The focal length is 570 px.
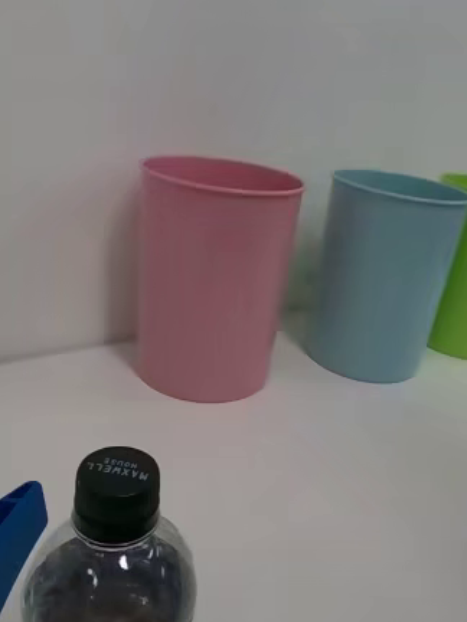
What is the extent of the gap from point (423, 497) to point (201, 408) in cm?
22.5

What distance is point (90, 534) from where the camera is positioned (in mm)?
200

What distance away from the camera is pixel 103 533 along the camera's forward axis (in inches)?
7.81

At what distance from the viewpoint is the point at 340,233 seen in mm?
619

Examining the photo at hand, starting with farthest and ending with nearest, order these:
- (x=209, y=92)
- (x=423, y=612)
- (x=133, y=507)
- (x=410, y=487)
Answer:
(x=209, y=92), (x=410, y=487), (x=423, y=612), (x=133, y=507)

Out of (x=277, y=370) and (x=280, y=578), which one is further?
(x=277, y=370)

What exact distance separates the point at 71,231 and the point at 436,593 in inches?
18.22

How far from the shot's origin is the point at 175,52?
57.2 centimetres

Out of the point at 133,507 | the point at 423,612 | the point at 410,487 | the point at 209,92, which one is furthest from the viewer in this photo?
the point at 209,92

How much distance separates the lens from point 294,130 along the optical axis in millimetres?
677

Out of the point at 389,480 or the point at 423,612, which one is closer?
the point at 423,612

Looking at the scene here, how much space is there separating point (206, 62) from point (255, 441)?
38.6cm

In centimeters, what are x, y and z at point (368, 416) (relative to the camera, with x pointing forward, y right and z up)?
(58.2, 14.1, -11.1)

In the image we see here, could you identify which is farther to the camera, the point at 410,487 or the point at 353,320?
the point at 353,320

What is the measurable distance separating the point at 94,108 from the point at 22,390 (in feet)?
0.921

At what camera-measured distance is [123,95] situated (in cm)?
56.2

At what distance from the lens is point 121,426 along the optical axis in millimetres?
523

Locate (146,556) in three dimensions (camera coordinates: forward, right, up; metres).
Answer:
(0.210, -0.033, -0.092)

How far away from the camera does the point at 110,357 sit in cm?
63.7

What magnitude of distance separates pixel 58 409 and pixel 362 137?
500 mm

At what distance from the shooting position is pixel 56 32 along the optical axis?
0.512m

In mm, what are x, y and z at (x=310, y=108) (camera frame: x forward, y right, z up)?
(677, 92, 240)

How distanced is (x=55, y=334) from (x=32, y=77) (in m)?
0.255
